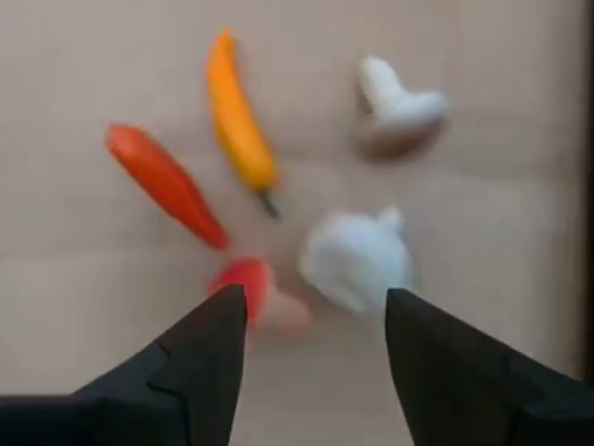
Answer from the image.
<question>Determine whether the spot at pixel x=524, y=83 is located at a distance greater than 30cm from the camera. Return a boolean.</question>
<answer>false</answer>
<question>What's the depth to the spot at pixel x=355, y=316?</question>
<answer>Roughly 16.9cm from the viewpoint.</answer>
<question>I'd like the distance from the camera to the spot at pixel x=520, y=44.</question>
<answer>16.6cm, roughly.</answer>
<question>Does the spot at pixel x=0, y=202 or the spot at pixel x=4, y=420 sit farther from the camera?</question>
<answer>Farther: the spot at pixel x=0, y=202</answer>
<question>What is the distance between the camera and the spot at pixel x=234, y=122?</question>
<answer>14.8cm.</answer>
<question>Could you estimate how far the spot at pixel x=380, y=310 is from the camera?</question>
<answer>It's 14.9cm away.</answer>
